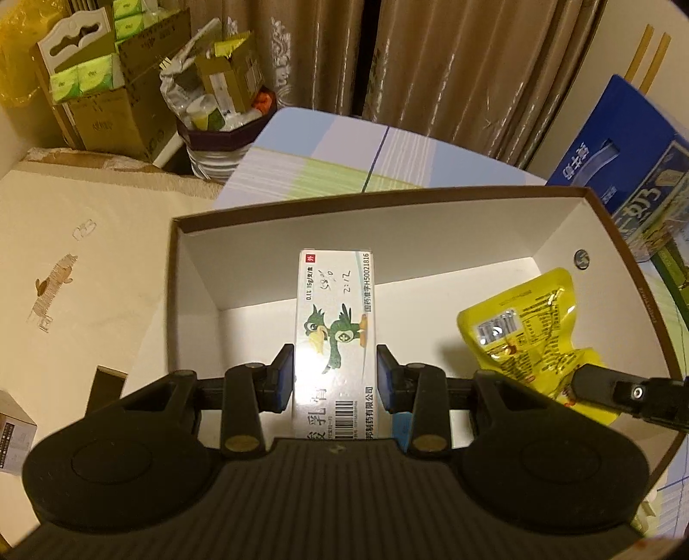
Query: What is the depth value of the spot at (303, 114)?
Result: Approximately 36.5 centimetres
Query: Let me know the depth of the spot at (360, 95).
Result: Approximately 86.1 centimetres
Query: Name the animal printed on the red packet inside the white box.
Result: The packet is yellow, not red.
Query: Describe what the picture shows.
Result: A black two-jawed gripper is at a slim white carton with green cartoon birds, above an open white box with a brown rim that also holds a yellow packet, with a checked cloth, cardboard boxes and brown curtains behind.
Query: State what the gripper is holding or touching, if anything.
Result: A slim white carton with green birds
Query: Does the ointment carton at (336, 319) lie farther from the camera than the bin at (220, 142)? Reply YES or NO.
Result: NO
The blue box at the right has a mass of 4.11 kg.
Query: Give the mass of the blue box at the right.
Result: 4.11 kg
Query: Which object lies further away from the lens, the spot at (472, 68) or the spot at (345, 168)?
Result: The spot at (472, 68)
